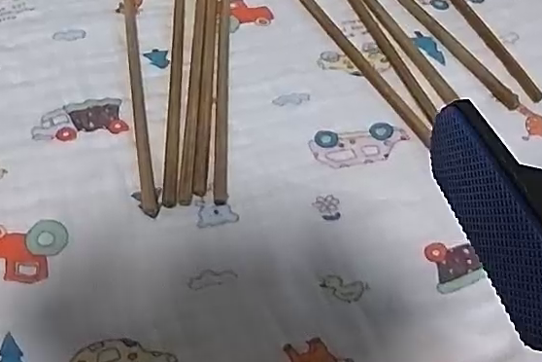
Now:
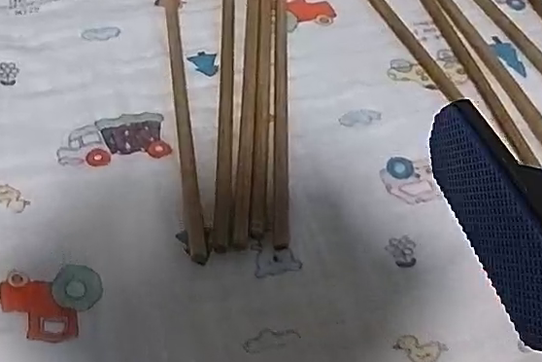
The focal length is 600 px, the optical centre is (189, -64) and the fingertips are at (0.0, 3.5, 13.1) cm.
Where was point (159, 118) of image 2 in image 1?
[118, 102]
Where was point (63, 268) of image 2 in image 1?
[36, 222]
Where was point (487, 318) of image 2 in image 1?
[404, 262]
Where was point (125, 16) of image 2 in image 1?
[90, 20]
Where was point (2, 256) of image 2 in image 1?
out of view
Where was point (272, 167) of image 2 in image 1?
[214, 140]
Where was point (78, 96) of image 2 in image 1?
[48, 87]
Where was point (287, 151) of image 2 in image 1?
[227, 126]
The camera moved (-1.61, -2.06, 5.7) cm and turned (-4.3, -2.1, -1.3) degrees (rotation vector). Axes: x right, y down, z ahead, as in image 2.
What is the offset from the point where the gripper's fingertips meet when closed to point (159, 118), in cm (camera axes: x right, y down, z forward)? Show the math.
Same point in image 1: (118, 102)
Lens distortion: small
With the camera's turn undone = (118, 102) rotated by (4.3, 2.1, 1.3) degrees = (138, 53)
Disparity in y = 53 - 118 = -65 px
Pixels from centre = 53 - (-64) = 117 px
Depth = (focal length * move down - pixels from centre * move ahead) / disparity = (600 * (-2.06) - 117 * 5.7) / (-65) = (-1236 - 666.9) / (-65) = -1902.9 / (-65) = 29.3 cm
Right of the camera ≈ -1.6 cm
Down from the camera ≈ 9.2 cm
From the fingertips = (right, down, depth) - fingertips = (-1.6, 9.2, 29.3) - (0.0, 3.5, 13.1) = (-1.6, 5.7, 16.2) cm
Would the fingertips close on that exact spot? no
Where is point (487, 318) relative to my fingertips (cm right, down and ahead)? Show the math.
Same point in image 1: (404, 262)
Lens distortion: too large to triangulate
Depth ≈ 19.0 cm
Right of the camera ≈ 12.4 cm
Down from the camera ≈ 16.0 cm
From the fingertips = (right, down, depth) - fingertips = (12.4, 16.0, 19.0) - (0.0, 3.5, 13.1) = (12.4, 12.5, 5.9) cm
Would the fingertips close on that exact spot? no
